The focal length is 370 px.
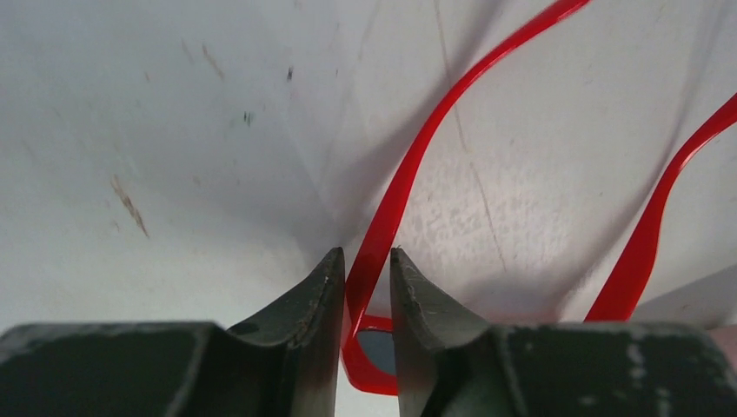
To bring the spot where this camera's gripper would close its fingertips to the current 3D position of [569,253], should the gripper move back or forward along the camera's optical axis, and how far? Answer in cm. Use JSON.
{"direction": "forward", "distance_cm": 3.7}

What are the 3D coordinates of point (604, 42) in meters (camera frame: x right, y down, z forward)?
(0.082, -0.059, 0.130)

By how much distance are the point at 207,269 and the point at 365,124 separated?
0.259 ft

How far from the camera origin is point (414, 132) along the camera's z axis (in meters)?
0.130

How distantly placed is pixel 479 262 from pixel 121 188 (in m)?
0.144

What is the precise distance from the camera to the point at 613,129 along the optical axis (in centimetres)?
15.1

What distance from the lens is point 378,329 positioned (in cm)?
16.6

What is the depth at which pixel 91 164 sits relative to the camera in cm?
10.9

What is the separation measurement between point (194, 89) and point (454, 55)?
80 millimetres

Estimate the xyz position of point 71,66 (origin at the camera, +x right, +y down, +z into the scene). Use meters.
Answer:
(-0.077, -0.037, 0.096)

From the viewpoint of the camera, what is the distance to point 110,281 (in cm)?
13.1

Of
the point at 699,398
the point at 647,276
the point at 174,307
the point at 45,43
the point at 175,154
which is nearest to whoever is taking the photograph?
the point at 699,398

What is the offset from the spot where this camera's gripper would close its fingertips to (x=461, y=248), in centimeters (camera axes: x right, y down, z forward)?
(4.2, -0.1, 1.6)

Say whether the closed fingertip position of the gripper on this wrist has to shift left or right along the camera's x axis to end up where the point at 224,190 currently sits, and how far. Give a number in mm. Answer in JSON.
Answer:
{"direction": "left", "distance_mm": 47}

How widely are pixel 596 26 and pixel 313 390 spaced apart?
0.466 ft

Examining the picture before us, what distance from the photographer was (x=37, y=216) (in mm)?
113

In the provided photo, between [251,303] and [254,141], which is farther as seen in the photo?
[251,303]

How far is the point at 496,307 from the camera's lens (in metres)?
0.195

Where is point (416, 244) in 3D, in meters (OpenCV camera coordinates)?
(0.020, 0.015, 0.158)

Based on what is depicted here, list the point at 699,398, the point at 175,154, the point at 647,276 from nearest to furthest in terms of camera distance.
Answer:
the point at 699,398, the point at 175,154, the point at 647,276

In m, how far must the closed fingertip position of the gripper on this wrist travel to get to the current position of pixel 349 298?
0.019

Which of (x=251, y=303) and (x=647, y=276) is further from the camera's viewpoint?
(x=647, y=276)

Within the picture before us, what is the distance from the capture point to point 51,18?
9.0 cm

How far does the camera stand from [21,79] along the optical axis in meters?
0.094

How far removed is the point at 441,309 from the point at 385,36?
0.262 feet

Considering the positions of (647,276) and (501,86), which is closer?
(501,86)

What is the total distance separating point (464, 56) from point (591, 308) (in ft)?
0.546
